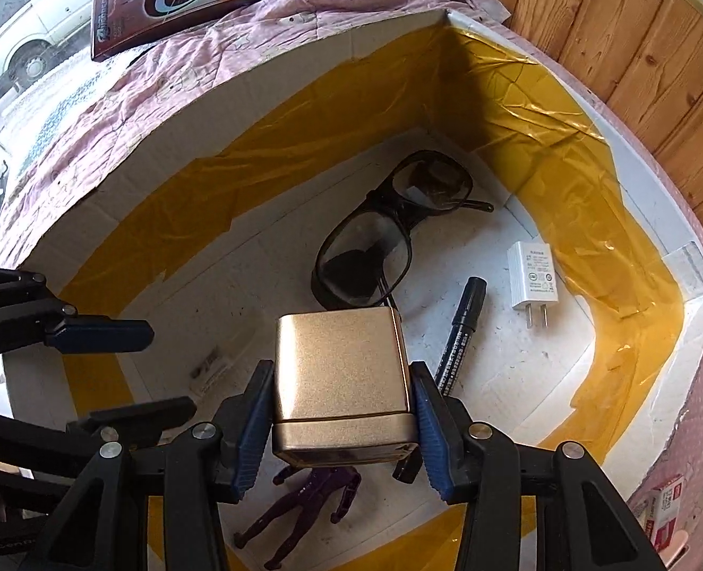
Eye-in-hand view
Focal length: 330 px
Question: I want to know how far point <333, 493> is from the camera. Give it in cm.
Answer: 16.9 cm.

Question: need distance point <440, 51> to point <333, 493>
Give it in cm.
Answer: 28.5 cm.

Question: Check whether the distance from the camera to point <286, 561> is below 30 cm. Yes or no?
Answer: Yes.

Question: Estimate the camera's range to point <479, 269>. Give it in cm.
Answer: 21.3 cm.

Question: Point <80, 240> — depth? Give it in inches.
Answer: 4.8 in.

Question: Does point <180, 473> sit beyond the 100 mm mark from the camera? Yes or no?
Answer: No.

